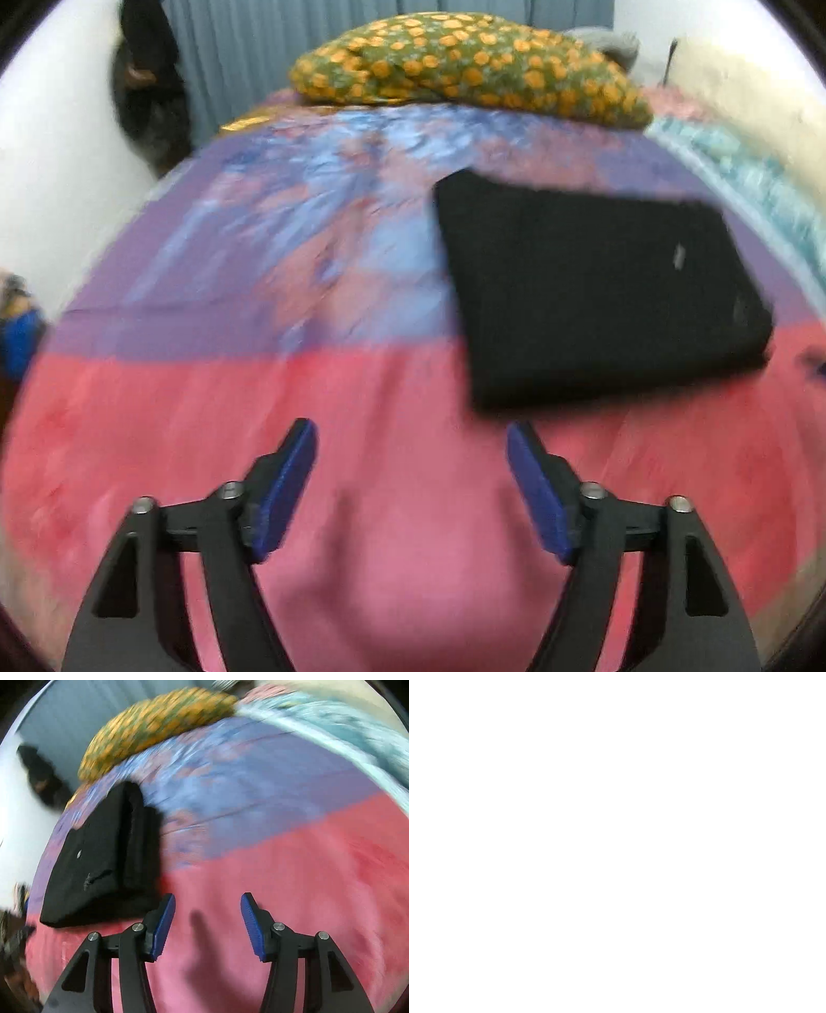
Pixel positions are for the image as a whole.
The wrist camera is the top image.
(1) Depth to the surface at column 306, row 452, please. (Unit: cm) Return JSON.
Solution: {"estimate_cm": 9.9}
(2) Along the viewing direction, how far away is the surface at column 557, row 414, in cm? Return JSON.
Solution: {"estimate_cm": 16.6}
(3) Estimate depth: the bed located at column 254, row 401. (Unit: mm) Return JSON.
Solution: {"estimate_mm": 179}
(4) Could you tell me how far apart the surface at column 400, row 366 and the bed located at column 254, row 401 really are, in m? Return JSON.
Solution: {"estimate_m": 0.092}
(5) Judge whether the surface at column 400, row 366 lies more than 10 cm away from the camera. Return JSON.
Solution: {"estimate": true}
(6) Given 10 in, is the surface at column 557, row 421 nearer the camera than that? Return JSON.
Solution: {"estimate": true}
